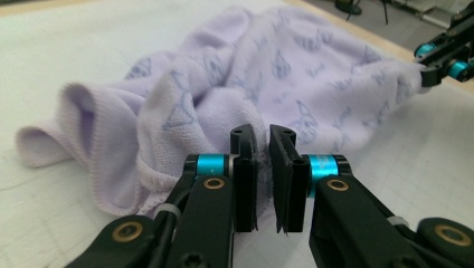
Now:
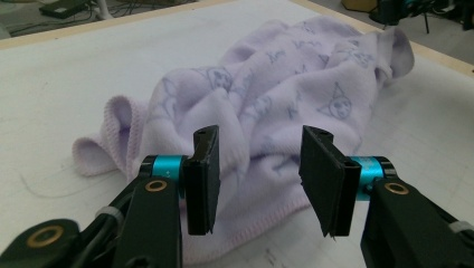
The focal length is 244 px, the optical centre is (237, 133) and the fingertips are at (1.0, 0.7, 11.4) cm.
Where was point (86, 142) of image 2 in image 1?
[33, 131]
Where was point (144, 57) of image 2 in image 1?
[99, 41]
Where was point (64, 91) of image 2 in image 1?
[4, 76]
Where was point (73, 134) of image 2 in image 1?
[14, 123]
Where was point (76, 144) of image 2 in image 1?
[20, 134]
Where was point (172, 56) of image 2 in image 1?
[130, 41]
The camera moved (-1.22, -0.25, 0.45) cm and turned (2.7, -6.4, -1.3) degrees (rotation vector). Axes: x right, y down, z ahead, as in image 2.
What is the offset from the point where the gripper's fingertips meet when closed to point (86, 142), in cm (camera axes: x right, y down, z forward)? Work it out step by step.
Match in image 1: (33, 131)
Lens distortion: small, but the shift is too small to rely on once the turn is undone
Depth ≈ 16.9 cm
Right of the camera = (x − centre x) × depth ÷ focal length = (86 − 237) × 16.9 ÷ 244 = -10.5 cm
Down from the camera = (y − centre y) × depth ÷ focal length = (142 − 133) × 16.9 ÷ 244 = 0.6 cm
Offset = (right, down, depth) − fingertips = (-10.5, 0.6, 16.9) − (1.0, 0.7, 11.4) = (-11.5, -0.1, 5.5) cm
Between the fingers? no
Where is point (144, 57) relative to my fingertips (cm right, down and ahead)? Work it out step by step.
Match in image 1: (99, 41)
Lens distortion: small
Without the rotation = (99, 41) rotated by (-2.7, 6.4, 1.3) degrees = (137, 56)
Parallax in x = 137 − 144 = -7 px, too small to triangulate
Depth ≈ 28.4 cm
Right of the camera ≈ -10.9 cm
Down from the camera ≈ -9.0 cm
Offset = (right, down, depth) − fingertips = (-10.9, -9.0, 28.4) − (1.0, 0.7, 11.4) = (-11.9, -9.7, 17.0) cm
Between the fingers? no
